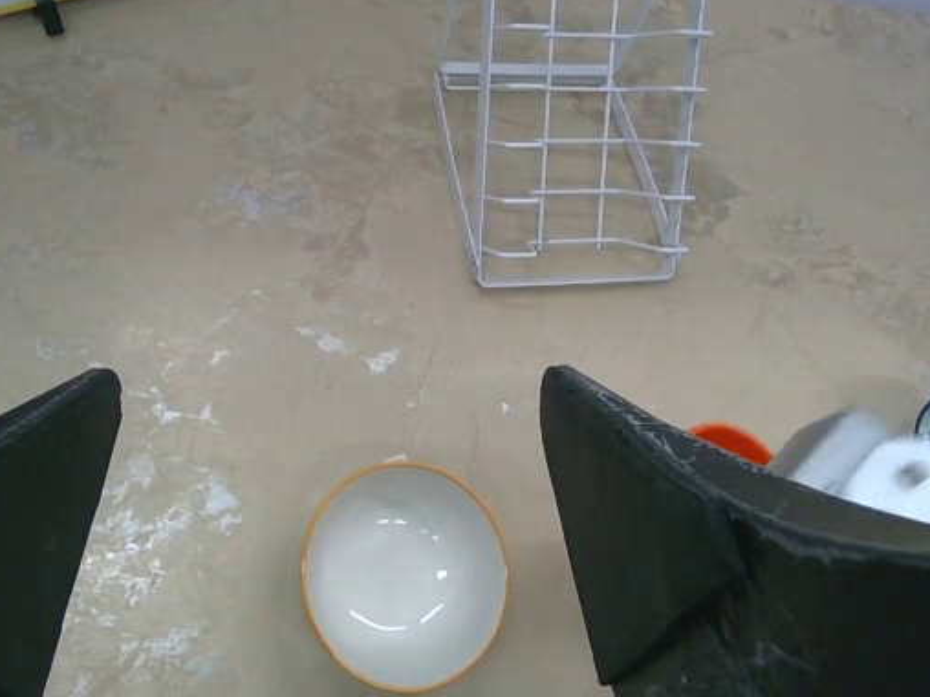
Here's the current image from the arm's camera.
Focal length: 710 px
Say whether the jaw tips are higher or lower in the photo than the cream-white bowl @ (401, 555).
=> higher
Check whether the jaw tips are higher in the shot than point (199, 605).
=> yes
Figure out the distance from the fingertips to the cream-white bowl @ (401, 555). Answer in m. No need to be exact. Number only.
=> 0.30
